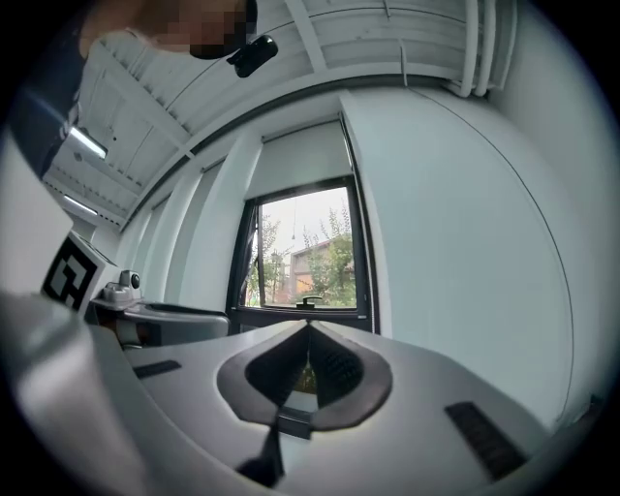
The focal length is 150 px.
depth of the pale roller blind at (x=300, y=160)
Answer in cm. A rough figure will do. 92 centimeters.
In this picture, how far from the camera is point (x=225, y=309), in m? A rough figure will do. 0.71 meters.
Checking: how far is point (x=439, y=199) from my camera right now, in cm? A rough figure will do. 35 centimeters.
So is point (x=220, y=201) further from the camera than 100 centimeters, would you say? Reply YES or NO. NO.
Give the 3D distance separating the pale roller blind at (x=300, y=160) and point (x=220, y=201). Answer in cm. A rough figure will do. 59 centimeters.
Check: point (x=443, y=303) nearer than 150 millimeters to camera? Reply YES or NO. NO.
